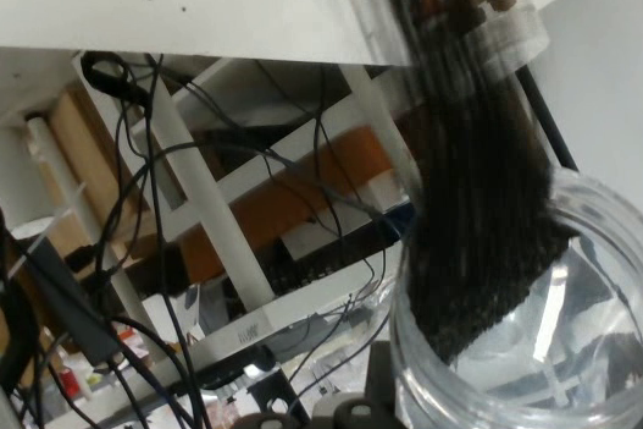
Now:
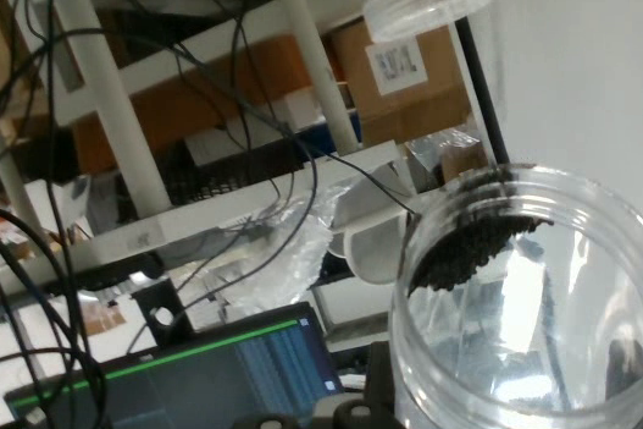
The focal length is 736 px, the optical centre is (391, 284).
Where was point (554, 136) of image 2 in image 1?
[640, 177]
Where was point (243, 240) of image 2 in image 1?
[345, 326]
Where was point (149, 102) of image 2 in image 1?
[246, 206]
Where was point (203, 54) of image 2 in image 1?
[290, 155]
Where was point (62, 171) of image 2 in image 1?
[174, 284]
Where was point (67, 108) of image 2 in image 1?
[173, 224]
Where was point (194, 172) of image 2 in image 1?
[293, 267]
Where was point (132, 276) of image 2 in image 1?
[246, 370]
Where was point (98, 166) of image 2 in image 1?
[206, 274]
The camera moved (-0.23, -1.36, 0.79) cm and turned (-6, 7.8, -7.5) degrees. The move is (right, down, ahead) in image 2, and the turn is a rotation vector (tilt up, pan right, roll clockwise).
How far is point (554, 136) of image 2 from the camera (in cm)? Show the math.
In image 1: (640, 177)
Lens distortion: small
Without the rotation = (640, 177) rotated by (6, -7.8, 7.5) degrees = (553, 129)
Parallax in y = 129 − 136 = -7 px, too small to triangulate
Estimated depth ≈ 118.2 cm
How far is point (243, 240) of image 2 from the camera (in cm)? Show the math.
In image 1: (345, 326)
Lens distortion: small
Without the rotation = (345, 326) rotated by (6, -7.8, 7.5) degrees = (243, 236)
Parallax in y = 236 − 240 = -4 px, too small to triangulate
Estimated depth ≈ 194.9 cm
